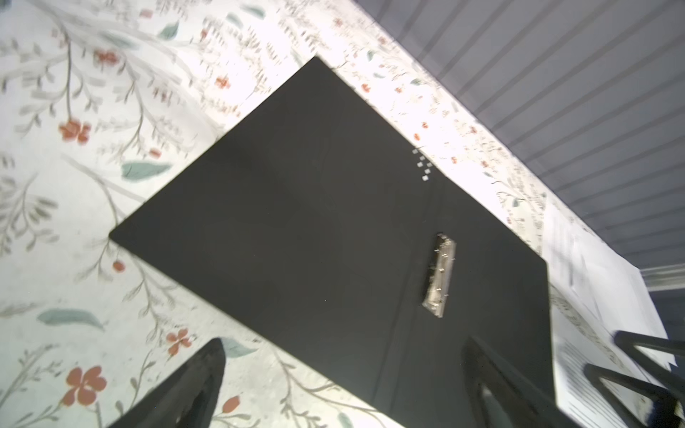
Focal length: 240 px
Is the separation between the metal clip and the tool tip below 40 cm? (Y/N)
Y.
